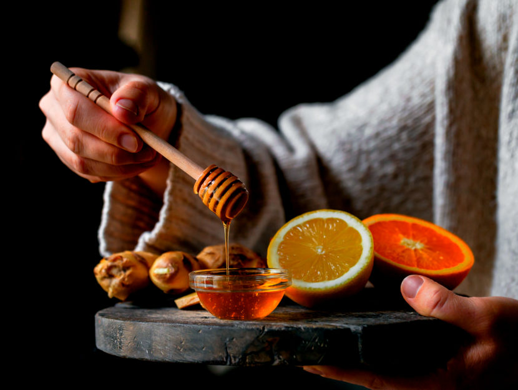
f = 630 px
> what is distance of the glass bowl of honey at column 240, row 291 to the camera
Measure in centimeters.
Roughly 39.3 cm from the viewpoint.
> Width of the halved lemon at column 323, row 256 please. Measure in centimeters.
Probably around 7.4 cm.
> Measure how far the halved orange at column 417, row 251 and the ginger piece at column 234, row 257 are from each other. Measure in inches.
Straight line: 5.4 in.
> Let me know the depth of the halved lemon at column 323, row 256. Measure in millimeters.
444 mm, roughly.
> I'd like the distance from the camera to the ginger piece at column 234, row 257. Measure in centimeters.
Somewhere near 47.3 cm.
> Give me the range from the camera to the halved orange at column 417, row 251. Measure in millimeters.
Approximately 469 mm.
